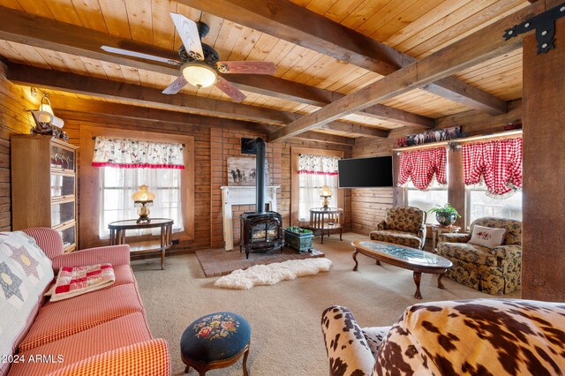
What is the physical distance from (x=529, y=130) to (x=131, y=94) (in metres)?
3.80

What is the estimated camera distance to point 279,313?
7.35 ft

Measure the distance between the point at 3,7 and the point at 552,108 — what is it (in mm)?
3580

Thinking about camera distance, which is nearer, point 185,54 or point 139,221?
point 185,54

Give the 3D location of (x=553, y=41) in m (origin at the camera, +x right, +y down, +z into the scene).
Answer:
(1.46, -0.78, 1.20)

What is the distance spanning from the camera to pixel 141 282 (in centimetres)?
296

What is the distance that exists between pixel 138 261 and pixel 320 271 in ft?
9.95

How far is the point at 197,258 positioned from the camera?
12.8 feet

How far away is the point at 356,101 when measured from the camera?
267 cm

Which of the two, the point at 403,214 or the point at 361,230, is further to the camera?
the point at 361,230

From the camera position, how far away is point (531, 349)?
40cm

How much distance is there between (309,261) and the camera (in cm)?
357

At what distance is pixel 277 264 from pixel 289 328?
1.48 metres

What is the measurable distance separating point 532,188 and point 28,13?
3.57 meters

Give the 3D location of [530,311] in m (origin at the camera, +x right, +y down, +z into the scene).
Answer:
(0.53, 0.26, 0.48)

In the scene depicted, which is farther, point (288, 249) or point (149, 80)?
point (288, 249)

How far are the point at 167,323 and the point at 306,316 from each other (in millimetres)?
1315

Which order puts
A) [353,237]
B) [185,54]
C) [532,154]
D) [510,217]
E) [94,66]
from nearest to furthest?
[532,154] < [185,54] < [94,66] < [510,217] < [353,237]

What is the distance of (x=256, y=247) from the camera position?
3812mm

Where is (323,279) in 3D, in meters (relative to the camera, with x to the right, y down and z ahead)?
(0.57, 1.26, 3.07)

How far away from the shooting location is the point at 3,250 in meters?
1.37

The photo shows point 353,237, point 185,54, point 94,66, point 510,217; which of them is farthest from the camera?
point 353,237

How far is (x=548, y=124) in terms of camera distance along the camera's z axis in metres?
1.20
